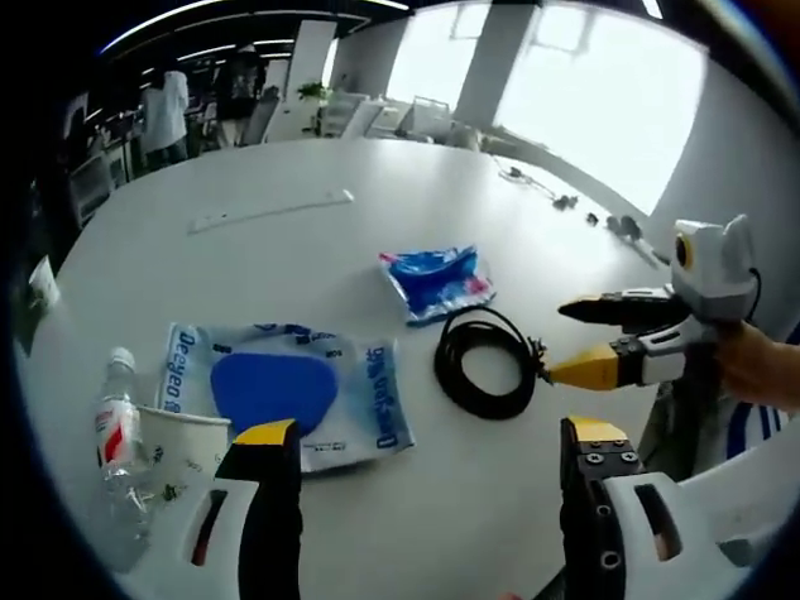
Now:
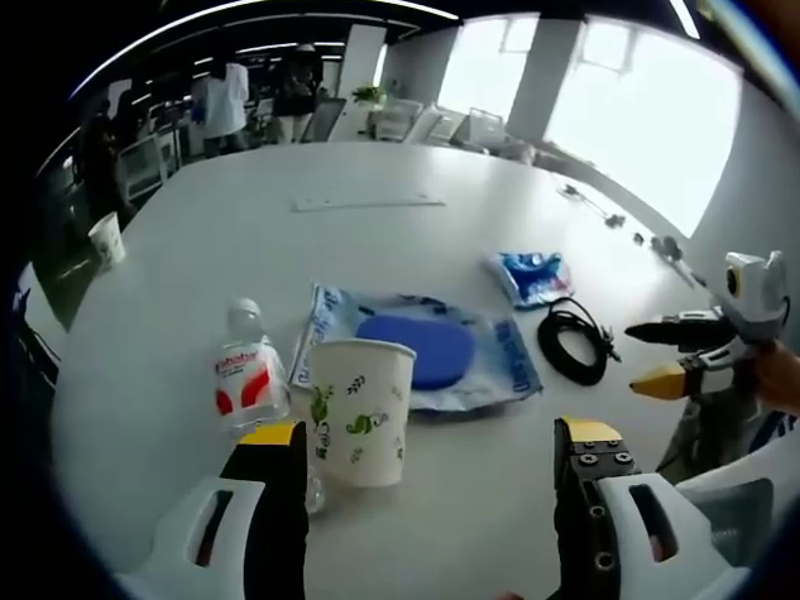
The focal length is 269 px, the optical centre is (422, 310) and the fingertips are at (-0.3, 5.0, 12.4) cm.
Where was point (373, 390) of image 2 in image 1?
[172, 461]
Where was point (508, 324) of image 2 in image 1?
[384, 351]
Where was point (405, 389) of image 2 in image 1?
[205, 460]
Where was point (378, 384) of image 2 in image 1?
[176, 456]
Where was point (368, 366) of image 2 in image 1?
[169, 436]
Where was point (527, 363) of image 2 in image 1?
[396, 409]
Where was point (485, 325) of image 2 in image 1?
[355, 355]
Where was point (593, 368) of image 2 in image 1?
[511, 396]
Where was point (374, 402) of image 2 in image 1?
[175, 473]
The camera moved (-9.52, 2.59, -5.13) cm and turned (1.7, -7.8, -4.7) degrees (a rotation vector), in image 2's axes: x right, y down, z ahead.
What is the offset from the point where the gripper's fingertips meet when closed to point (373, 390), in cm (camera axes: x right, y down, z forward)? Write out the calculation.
In image 1: (172, 461)
Lens distortion: too large to triangulate
Estimated depth ≈ 13.8 cm
Right of the camera ≈ -2.7 cm
Down from the camera ≈ 4.3 cm
From the fingertips = (right, down, depth) − fingertips = (-2.7, 4.3, 13.8) − (-0.3, 5.0, 12.4) = (-2.4, -0.7, 1.4) cm
Would closing now pinch that exact spot? maybe
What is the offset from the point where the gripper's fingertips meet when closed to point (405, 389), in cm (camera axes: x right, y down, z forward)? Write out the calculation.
In image 1: (205, 460)
Lens distortion: too large to triangulate
Estimated depth ≈ 15.2 cm
Right of the camera = (x − centre x) × depth ÷ focal length = (405 − 422) × 15.2 ÷ 269 = -1.0 cm
Down from the camera = (y − centre y) × depth ÷ focal length = (389 − 310) × 15.2 ÷ 269 = 4.5 cm
From the fingertips = (right, down, depth) − fingertips = (-1.0, 4.5, 15.2) − (-0.3, 5.0, 12.4) = (-0.7, -0.5, 2.8) cm
Would closing now pinch that exact spot? no
